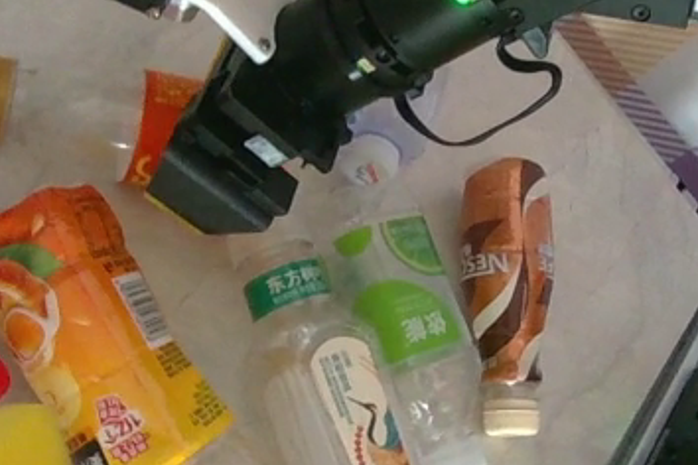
> Seen from behind a backlit sign showing this photo, does the white-label bottle at x=330, y=397 appear to the right or left of the orange juice bottle at x=85, y=337?
A. right
B. left
B.
> Does nudging the brown bottle at x=507, y=278 on its left side, as the camera sees it, move it farther or closer, relative to the orange juice bottle at x=85, y=337?
A. closer
B. farther
B.
> Suppose the image is rotated so its right edge becomes the top edge. Would the white-label bottle at x=330, y=397 be below or above the brown bottle at x=507, y=278?
A. below
B. above
A.
